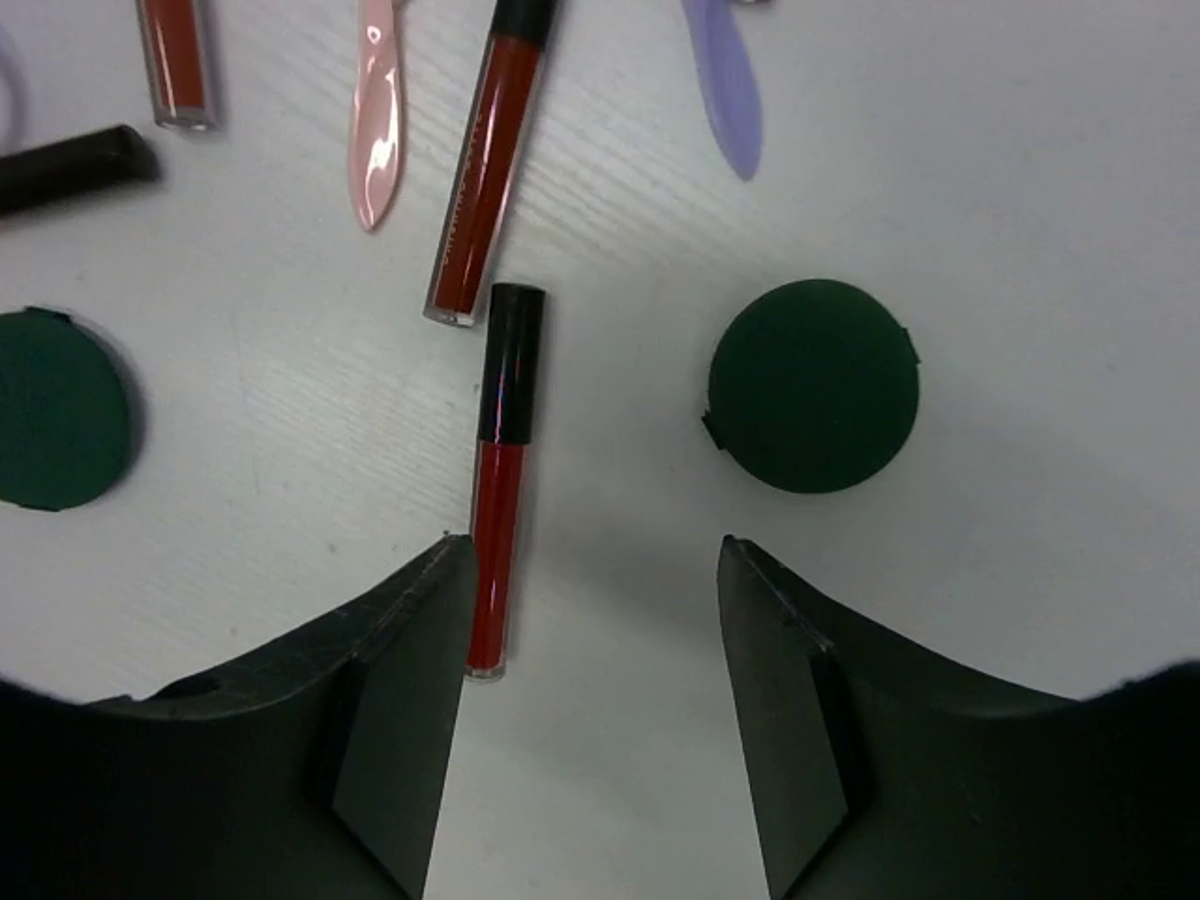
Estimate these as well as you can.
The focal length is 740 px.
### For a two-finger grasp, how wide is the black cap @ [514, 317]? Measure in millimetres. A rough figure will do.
12 millimeters

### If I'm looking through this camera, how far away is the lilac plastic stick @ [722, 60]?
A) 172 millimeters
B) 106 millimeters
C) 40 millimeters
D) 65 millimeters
A

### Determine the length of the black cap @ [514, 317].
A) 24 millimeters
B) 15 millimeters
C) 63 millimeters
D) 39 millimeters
D

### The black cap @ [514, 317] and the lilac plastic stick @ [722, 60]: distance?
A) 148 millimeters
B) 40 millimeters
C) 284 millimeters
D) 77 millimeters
D

